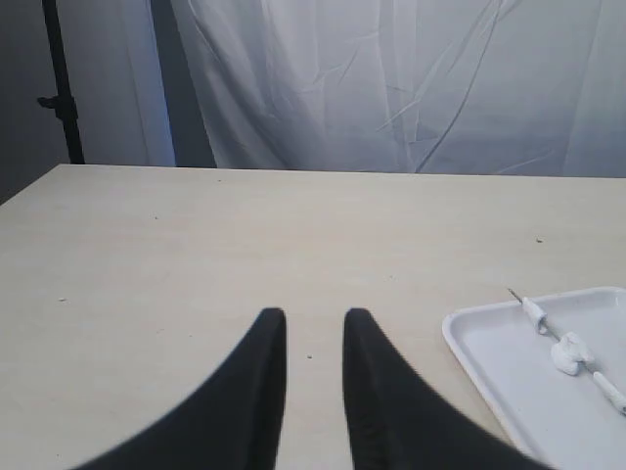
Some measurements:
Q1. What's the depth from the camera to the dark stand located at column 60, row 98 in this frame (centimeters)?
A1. Roughly 72.8 centimeters.

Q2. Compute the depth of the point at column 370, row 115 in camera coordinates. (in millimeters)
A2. I'd estimate 799 millimeters.

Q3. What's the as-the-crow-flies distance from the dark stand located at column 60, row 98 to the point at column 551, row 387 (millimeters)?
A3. roughly 729 millimeters

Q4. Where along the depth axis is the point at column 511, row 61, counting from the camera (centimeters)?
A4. About 73.7 centimeters.

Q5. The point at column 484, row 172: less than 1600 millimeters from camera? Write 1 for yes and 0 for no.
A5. 1

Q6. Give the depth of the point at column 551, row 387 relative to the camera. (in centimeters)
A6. 34.2 centimeters.

